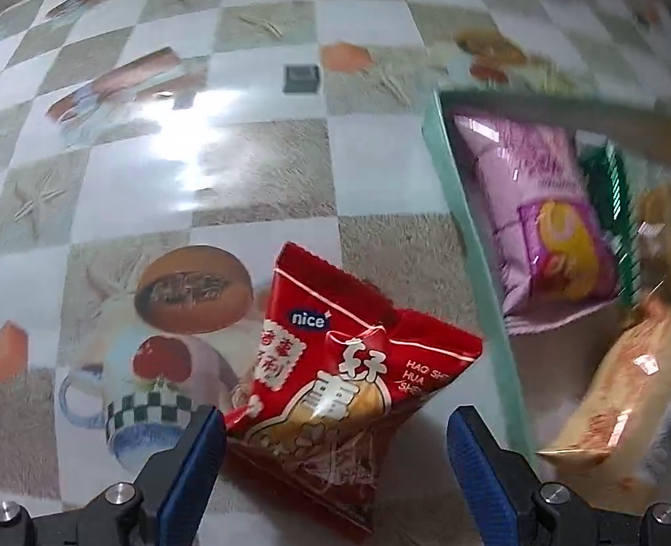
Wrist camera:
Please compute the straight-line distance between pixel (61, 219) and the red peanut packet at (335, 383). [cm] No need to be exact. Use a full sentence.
The vector from pixel (61, 219) to the red peanut packet at (335, 383) has a length of 17cm.
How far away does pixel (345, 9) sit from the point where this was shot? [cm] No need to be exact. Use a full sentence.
From the viewpoint of this photo, pixel (345, 9) is 25cm away.
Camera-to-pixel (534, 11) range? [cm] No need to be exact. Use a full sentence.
From the lens, pixel (534, 11) is about 27cm away.
